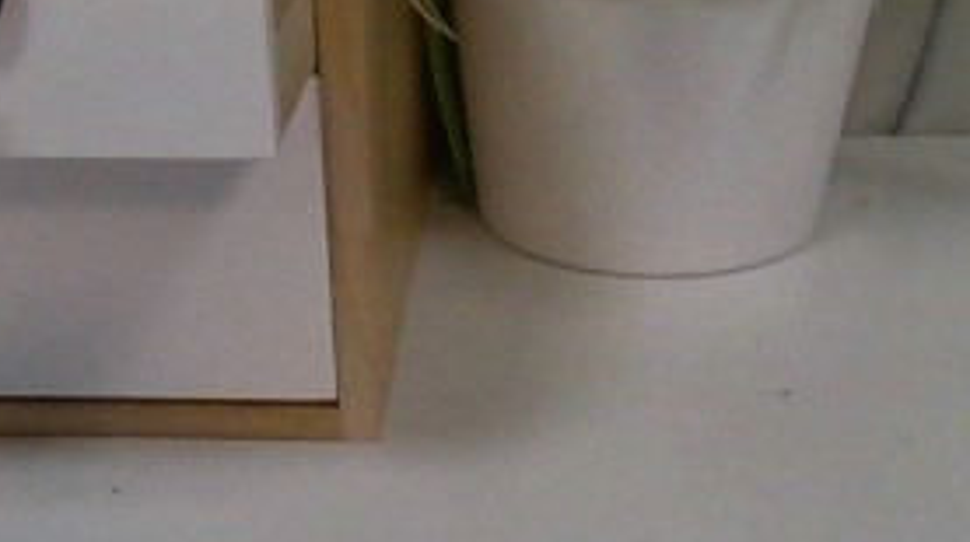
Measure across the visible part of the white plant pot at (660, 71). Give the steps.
True size: about 14.2 cm
Edges: (469, 89), (847, 101)
Apparent size = sqrt((847 - 469)^2 + (101 - 89)^2) = 378 px
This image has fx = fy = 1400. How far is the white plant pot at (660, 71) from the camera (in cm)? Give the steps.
Distance from the camera = focal length * true size / apparent size = 1400 * 14.2 / 378 = 52.6 cm
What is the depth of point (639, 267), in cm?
53.9
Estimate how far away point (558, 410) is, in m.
0.453
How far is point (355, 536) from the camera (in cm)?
39.3
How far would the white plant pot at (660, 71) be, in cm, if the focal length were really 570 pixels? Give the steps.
Distance from the camera = focal length * true size / apparent size = 570 * 14.2 / 378 = 21.4 cm
